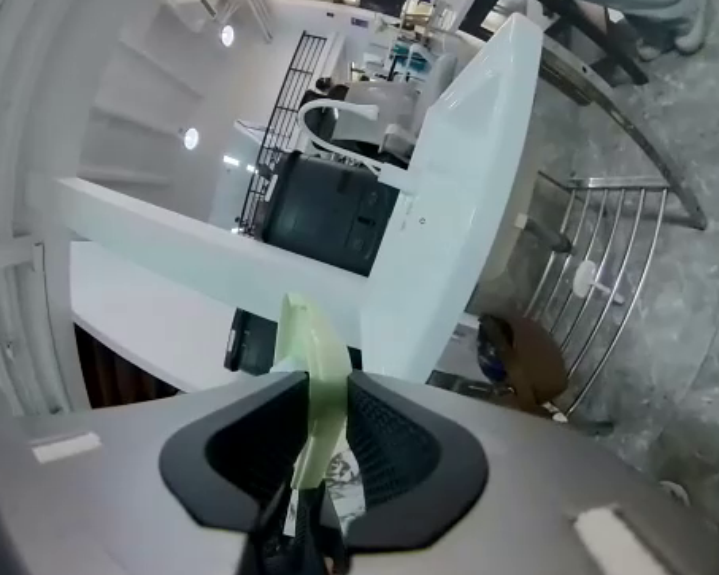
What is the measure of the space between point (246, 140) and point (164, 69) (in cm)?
247.0

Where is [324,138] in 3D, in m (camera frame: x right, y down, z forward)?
(-0.197, -0.892, 1.275)

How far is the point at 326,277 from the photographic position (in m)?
0.82

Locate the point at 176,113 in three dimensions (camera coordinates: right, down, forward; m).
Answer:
(-4.092, -3.894, 3.690)

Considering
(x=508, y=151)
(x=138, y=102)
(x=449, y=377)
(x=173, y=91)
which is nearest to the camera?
(x=508, y=151)

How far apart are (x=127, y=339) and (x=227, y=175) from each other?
196.99 inches

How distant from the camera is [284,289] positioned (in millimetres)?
788

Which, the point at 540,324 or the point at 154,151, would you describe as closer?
the point at 540,324

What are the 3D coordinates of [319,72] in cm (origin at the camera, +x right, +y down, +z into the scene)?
(-82.3, -506.1, 433.9)

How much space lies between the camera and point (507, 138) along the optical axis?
0.25 meters

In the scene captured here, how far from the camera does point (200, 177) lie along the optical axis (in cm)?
465.6

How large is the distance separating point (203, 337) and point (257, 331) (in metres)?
0.71

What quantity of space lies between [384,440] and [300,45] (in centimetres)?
731.2

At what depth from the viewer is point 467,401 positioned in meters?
0.08

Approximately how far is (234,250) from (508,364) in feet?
2.83

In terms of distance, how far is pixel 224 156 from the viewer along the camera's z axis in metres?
4.71

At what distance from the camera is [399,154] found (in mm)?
1229

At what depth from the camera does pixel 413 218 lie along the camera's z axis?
1.949 ft

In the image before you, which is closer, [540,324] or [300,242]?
[540,324]

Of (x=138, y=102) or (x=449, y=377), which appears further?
(x=138, y=102)

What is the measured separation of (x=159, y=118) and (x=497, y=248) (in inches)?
250.77

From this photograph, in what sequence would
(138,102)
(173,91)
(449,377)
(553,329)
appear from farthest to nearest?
(173,91), (138,102), (449,377), (553,329)

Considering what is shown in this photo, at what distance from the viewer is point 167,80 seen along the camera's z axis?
2974 millimetres
